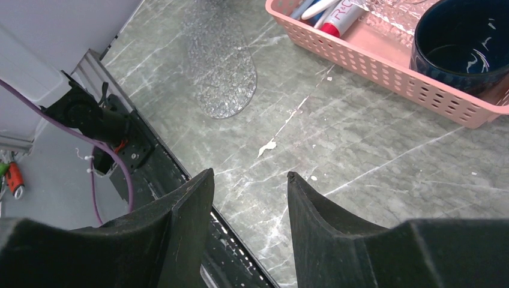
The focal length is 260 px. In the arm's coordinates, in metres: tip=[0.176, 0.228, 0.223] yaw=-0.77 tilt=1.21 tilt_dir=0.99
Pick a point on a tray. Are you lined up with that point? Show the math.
Tray: pixel (365, 52)
Spot straight below the gripper: (328, 200)
Gap right in the image ≈ 0.067 m
Gap up in the image ≈ 0.145 m
Image right, in the arm's axes = (cos(yaw), sin(yaw)) = (cos(-0.77), sin(-0.77)) = (0.718, -0.696)
Image up, in the arm's axes = (-sin(yaw), cos(yaw)) = (0.696, 0.718)
Move = gap right × image right + gap up × image up = 0.067 × (0.718, -0.696) + 0.145 × (0.696, 0.718) = (0.149, 0.057) m
Goal = tip + move = (0.176, 0.228) + (0.149, 0.057) = (0.325, 0.285) m
Distance to move = √(0.149² + 0.057²) = 0.160 m
Lined up (within 0.02 m)? 0.160 ≥ 0.02, so no
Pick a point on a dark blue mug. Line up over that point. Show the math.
Dark blue mug: pixel (460, 50)
Spot straight below the gripper: (328, 200)
Gap right in the image ≈ 0.164 m
Gap up in the image ≈ 0.161 m
Image right, in the arm's axes = (cos(yaw), sin(yaw)) = (cos(-0.77), sin(-0.77)) = (0.718, -0.696)
Image up, in the arm's axes = (-sin(yaw), cos(yaw)) = (0.696, 0.718)
Move = gap right × image right + gap up × image up = 0.164 × (0.718, -0.696) + 0.161 × (0.696, 0.718) = (0.230, 0.001) m
Goal = tip + move = (0.176, 0.228) + (0.230, 0.001) = (0.406, 0.229) m
Distance to move = √(0.230² + 0.001²) = 0.230 m
Already lined up (within 0.02 m)? 0.230 ≥ 0.02, so no
